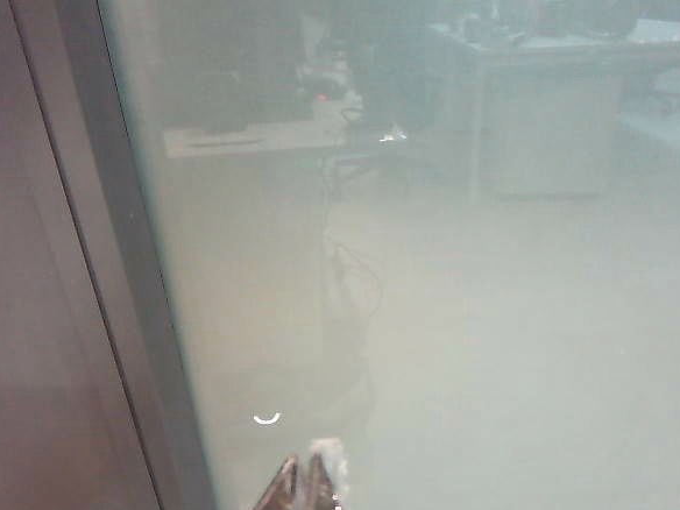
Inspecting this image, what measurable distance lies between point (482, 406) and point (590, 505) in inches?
6.92

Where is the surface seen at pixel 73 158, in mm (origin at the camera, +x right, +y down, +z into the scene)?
(-198, -72, 404)

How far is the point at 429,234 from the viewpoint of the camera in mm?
435

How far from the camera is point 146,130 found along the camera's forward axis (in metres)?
0.420

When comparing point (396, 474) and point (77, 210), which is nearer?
point (77, 210)

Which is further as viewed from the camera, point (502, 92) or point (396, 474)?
point (396, 474)

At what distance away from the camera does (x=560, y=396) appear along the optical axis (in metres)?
0.491

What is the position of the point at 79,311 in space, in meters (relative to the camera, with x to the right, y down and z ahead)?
(-0.223, 0.049, 0.464)

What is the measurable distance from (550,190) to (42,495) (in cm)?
59.3

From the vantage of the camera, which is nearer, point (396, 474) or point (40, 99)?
point (40, 99)

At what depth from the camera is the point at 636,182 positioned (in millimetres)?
403

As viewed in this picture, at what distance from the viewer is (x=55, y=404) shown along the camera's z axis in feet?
1.711

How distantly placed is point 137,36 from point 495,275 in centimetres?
33.3

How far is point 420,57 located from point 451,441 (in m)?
0.363

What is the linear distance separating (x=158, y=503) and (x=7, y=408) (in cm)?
17.6

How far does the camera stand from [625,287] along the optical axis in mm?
439

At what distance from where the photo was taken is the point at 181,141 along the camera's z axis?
42.1 centimetres

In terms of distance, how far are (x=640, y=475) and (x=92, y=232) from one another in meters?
0.560

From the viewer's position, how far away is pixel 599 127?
1.276 ft

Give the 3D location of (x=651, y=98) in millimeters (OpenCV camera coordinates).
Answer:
(225, -113, 377)

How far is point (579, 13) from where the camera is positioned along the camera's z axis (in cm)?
36.0
